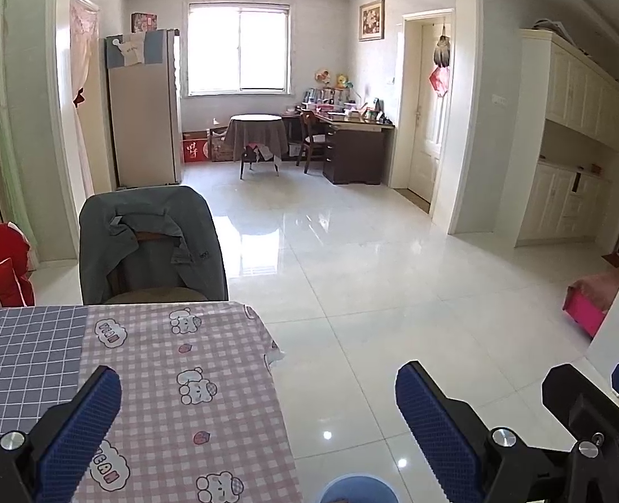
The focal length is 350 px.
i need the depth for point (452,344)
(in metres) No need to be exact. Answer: 1.73 metres.
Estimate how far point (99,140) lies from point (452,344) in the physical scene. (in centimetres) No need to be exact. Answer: 334 centimetres.
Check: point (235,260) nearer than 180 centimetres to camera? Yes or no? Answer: No.
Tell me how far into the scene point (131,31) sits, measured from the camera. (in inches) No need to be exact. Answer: 113 inches.
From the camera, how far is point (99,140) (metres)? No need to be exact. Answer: 2.77 metres.
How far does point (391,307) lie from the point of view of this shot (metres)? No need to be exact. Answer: 1.98 metres.
